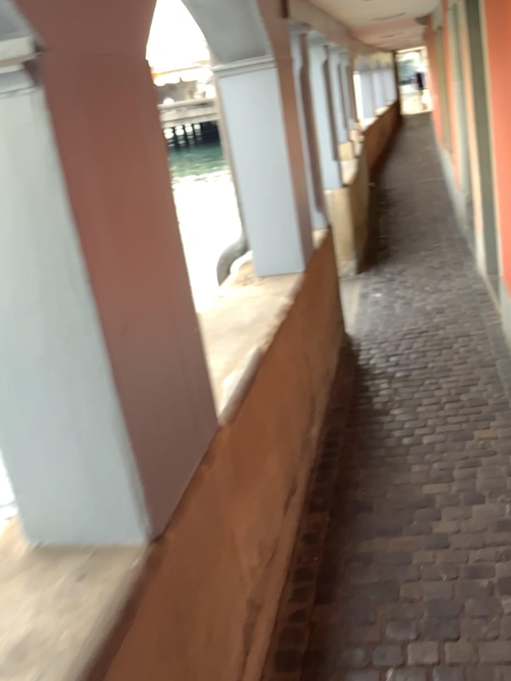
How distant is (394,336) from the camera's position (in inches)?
190

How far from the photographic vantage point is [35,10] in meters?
1.30

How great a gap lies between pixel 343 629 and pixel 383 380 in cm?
208

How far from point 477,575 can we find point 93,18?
190 cm

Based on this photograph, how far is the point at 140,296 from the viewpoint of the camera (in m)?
1.63

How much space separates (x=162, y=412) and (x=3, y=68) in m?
0.75

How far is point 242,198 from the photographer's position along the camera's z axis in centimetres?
378

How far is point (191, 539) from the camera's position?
1771mm

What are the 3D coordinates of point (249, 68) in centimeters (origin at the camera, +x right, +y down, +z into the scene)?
(-2, -119, 345)

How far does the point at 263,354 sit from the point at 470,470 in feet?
3.30

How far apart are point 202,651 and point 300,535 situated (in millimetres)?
1130

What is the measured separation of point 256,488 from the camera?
2390 millimetres

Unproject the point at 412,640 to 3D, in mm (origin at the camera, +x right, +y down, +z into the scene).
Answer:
(447, 856, 2179)

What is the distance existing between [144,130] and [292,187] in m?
2.07

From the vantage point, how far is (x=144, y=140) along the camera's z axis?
1.65 meters

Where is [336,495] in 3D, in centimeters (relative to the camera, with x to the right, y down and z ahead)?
(33, 63, 311)

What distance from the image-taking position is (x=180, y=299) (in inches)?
75.5

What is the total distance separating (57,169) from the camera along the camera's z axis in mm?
1364
